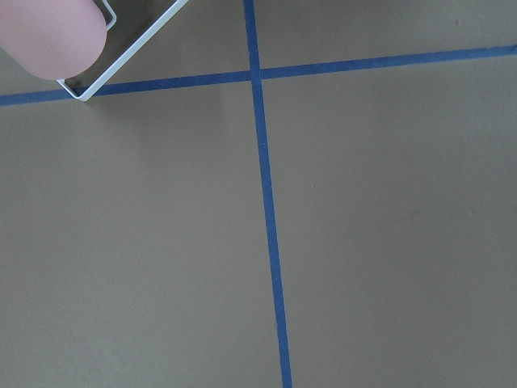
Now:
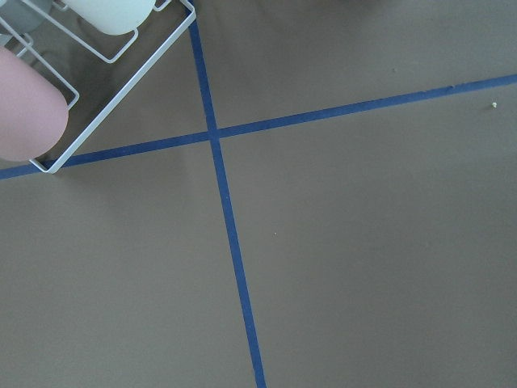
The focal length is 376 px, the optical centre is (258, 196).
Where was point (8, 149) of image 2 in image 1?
[43, 63]
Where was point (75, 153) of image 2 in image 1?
[108, 82]
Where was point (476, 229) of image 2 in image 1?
out of view
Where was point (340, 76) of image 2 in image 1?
[398, 22]
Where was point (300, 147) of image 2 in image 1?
[346, 97]
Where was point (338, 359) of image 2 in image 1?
[362, 320]
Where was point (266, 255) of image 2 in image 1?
[300, 207]
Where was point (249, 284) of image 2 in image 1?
[278, 236]
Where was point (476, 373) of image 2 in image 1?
[502, 349]
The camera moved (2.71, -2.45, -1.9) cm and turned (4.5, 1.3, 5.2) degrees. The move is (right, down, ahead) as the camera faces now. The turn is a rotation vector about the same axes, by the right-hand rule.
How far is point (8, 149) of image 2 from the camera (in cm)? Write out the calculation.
Same point in image 1: (43, 63)
Lens distortion: small
Corrected for the turn = (43, 63) rotated by (-4.5, -1.3, -5.2) degrees = (27, 114)
Disparity in y = 114 − 149 = -35 px
Pixels from centre = 114 − 196 = -82 px
Depth = (focal length × move down − pixels from centre × move ahead) / disparity = (376 × (-2.45) − (-82) × (-1.9)) / (-35) = (-921.2 − 155.8) / (-35) = -1077 / (-35) = 30.8 cm
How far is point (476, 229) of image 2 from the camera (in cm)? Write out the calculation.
Same point in image 1: out of view, so can't triangulate
Depth by eye ≈ 41.0 cm
